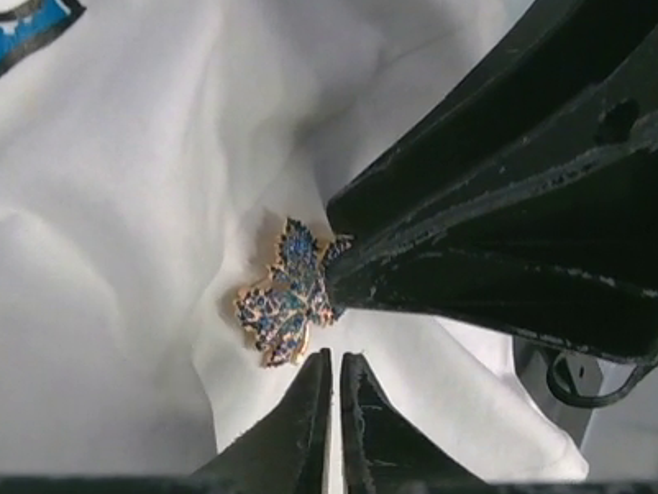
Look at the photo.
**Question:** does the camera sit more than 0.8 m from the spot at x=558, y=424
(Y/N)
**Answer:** N

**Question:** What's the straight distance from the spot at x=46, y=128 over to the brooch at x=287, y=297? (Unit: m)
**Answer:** 0.076 m

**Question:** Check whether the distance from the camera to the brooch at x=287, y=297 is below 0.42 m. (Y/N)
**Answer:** Y

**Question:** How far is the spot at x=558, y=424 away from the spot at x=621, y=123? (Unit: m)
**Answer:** 0.244 m

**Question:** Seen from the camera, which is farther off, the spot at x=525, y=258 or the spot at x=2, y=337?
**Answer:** the spot at x=525, y=258

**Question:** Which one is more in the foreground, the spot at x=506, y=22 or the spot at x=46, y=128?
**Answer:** the spot at x=46, y=128

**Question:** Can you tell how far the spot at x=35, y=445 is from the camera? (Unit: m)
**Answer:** 0.114 m

